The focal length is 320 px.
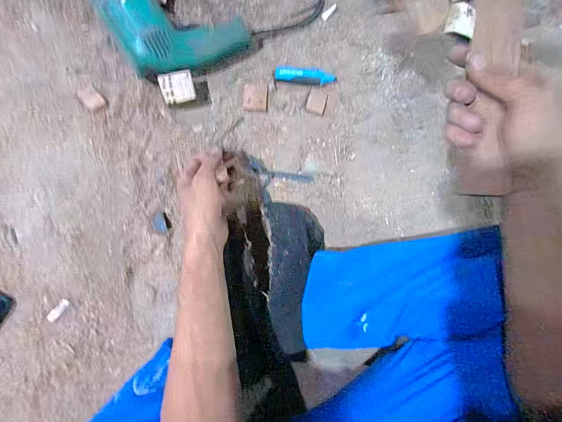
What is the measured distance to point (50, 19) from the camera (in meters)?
0.464

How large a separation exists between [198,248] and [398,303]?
0.257 m

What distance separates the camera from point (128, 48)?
0.428 m

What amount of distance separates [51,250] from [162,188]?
0.604 ft

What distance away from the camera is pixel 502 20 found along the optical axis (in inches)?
10.90

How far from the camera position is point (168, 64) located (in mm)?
456

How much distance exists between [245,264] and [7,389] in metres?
0.401

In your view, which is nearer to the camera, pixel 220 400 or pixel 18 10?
pixel 220 400

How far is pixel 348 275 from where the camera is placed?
43.4cm

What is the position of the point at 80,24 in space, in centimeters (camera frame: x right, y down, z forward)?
(-30.4, -28.3, 46.9)

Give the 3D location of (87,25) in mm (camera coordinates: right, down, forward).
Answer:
(-295, -281, 470)

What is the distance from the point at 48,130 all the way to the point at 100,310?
280 mm

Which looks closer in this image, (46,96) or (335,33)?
(46,96)

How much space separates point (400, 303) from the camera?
0.402 meters

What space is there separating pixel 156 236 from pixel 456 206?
50.3 cm

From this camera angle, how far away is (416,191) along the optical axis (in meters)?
0.556

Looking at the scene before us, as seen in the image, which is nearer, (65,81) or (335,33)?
(65,81)

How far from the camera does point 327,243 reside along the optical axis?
0.532 metres

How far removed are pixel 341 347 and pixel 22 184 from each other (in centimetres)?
50.9

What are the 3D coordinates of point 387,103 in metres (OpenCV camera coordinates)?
(0.183, -0.185, 0.550)

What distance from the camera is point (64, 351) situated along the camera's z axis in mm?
462
